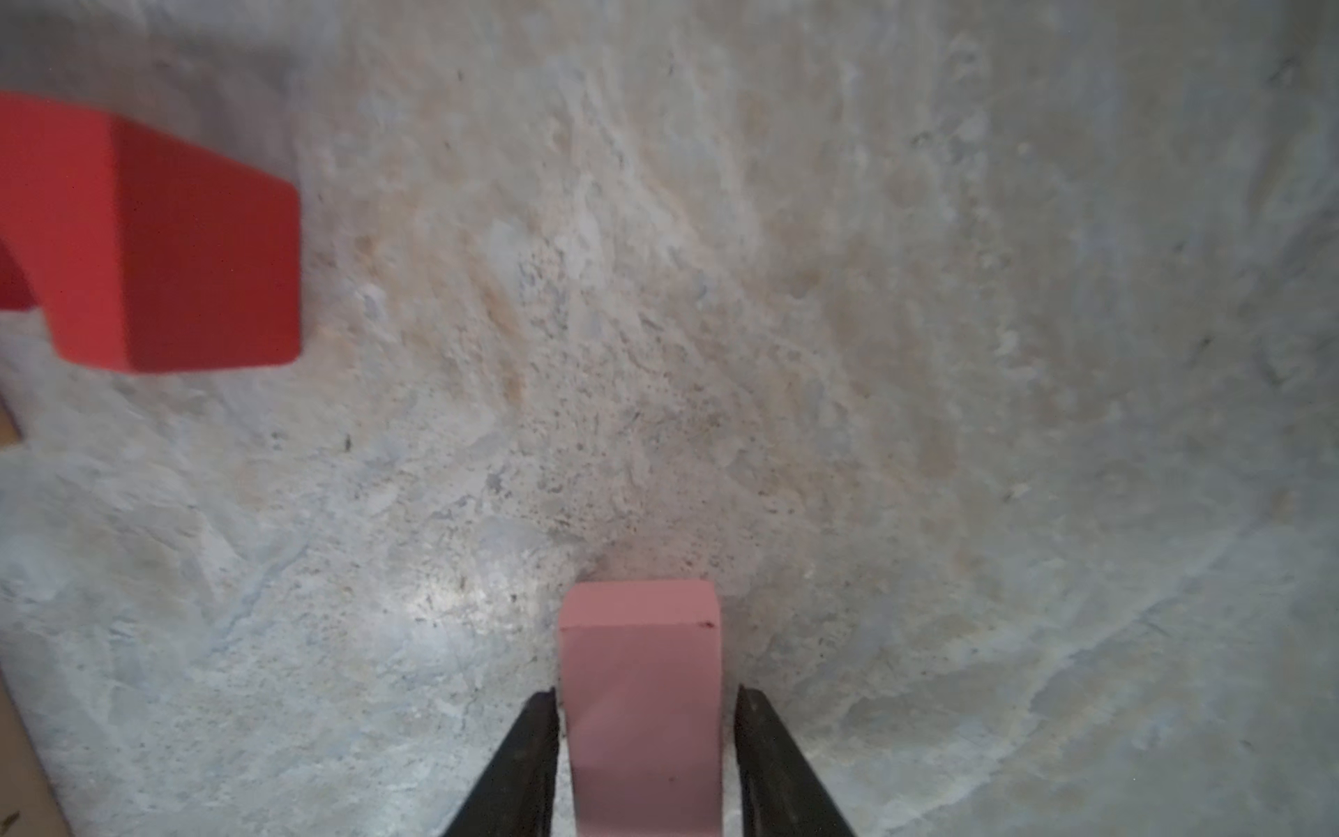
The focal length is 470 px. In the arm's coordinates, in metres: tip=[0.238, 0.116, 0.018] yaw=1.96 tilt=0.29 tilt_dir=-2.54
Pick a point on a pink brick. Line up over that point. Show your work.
Pink brick: at (642, 653)
Going straight down, the gripper lands at: (640, 719)
Offset right in the picture ≈ 0.001 m
Offset up in the picture ≈ 0.019 m
Picture right, in the arm's axes = (cos(yaw), sin(yaw)) = (cos(1.96), sin(1.96)) = (-0.379, 0.925)
Picture up, in the arm's axes = (-sin(yaw), cos(yaw)) = (-0.925, -0.379)
Move = offset right * picture right + offset up * picture up = 0.001 * (-0.379, 0.925) + 0.019 * (-0.925, -0.379) = (-0.018, -0.006) m
Target = tip + move = (0.238, 0.116) + (-0.018, -0.006) = (0.220, 0.110) m
Length of the move = sqrt((-0.018)^2 + (-0.006)^2) = 0.019 m
Lined up before the move (within 0.02 m)? 0.019 < 0.02, so yes
